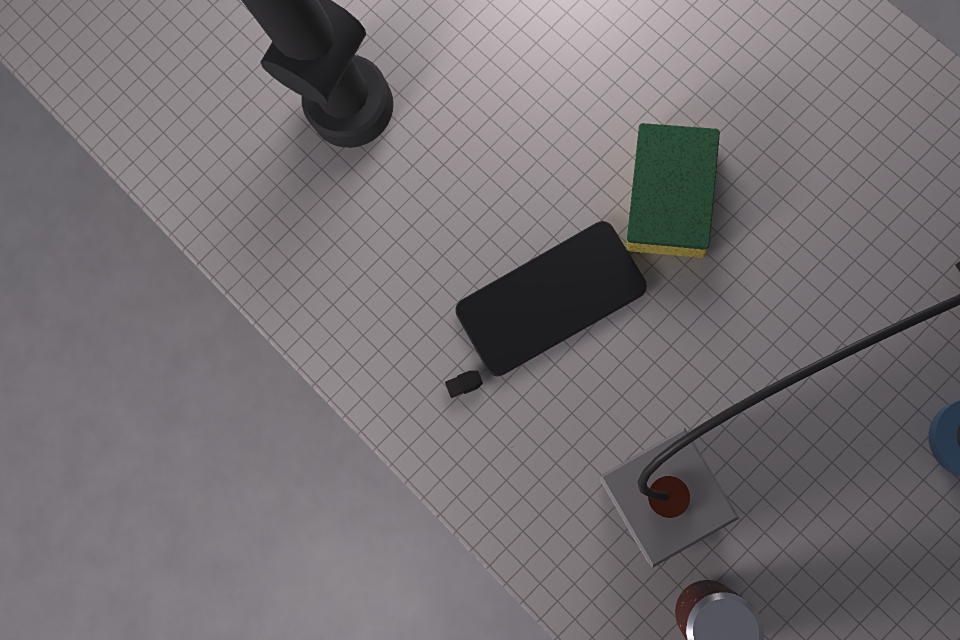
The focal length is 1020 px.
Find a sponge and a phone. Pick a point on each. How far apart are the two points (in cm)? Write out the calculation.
Sponge: at (673, 190), depth: about 86.8 cm
Phone: at (550, 298), depth: about 89.3 cm
Offset in the image plane: about 13.7 cm
Depth offset = 89.3 - 86.8 = 2.5 cm
Straight-line distance = sqrt(offset in the image plane^2 + depth offset^2) = sqrt(13.7^2 + 2.5^2) = 13.9 cm
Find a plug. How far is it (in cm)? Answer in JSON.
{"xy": [464, 383], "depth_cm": 88.7}
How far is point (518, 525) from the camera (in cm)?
87.0
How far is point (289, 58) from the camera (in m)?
0.800
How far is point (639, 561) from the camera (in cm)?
85.2
